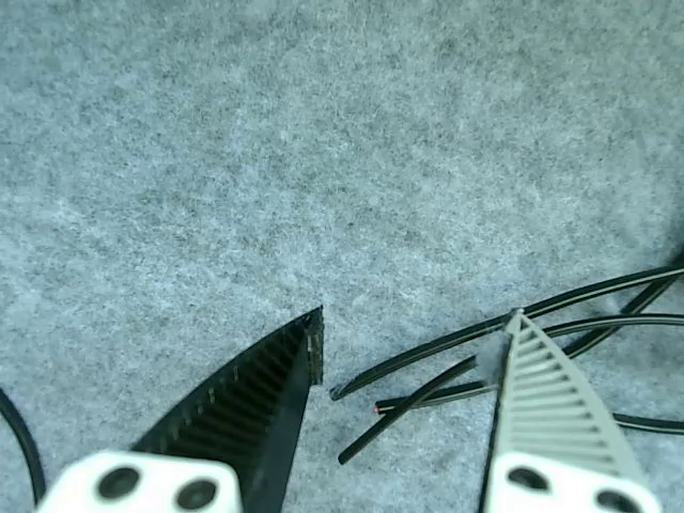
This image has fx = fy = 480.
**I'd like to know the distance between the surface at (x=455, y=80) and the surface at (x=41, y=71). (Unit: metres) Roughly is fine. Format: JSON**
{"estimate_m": 0.12}

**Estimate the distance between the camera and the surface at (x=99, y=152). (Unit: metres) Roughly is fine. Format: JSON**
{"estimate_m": 0.15}

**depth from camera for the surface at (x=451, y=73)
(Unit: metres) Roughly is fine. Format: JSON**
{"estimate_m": 0.15}

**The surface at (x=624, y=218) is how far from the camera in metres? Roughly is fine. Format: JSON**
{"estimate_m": 0.16}

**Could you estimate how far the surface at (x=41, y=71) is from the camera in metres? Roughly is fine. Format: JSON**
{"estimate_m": 0.14}

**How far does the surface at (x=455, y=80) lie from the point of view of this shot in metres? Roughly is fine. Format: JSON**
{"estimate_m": 0.15}

